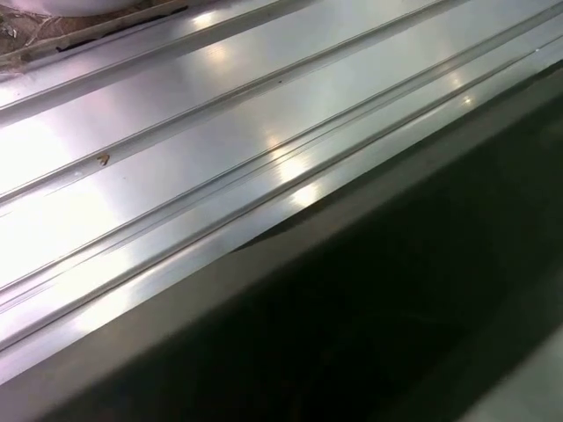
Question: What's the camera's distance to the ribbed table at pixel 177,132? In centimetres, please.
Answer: about 19.1 cm

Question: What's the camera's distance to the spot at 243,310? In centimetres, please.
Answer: about 12.3 cm

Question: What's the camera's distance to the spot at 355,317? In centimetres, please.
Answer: about 12.9 cm

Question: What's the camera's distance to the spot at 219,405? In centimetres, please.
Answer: about 11.9 cm

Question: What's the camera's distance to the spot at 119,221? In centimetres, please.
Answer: about 17.9 cm

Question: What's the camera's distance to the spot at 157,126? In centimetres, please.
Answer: about 18.9 cm

